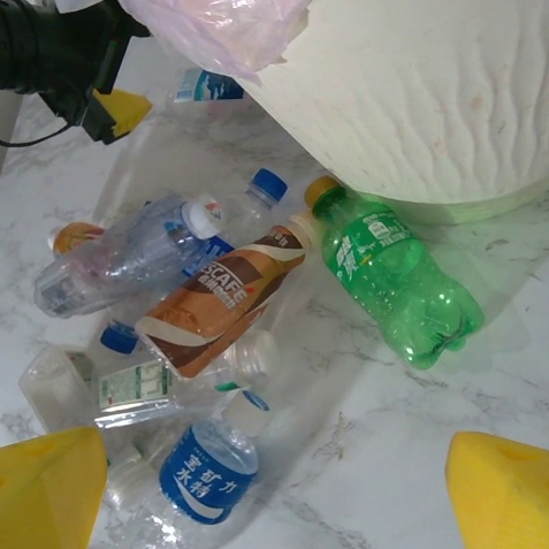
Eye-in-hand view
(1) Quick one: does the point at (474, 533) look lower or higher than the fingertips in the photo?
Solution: Lower.
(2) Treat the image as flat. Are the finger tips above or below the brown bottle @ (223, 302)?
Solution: Below.
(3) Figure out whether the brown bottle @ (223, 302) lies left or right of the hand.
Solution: Left.
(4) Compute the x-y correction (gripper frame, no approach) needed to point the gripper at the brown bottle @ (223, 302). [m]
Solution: Left: 0.038 meters, then down: 0.075 meters.
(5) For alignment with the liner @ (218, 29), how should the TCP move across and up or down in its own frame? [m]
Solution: Left: 0.020 meters, then up: 0.085 meters.
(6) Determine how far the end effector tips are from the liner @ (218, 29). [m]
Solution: 0.135 meters.
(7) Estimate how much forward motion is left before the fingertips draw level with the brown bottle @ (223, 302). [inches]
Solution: 8.4 inches.
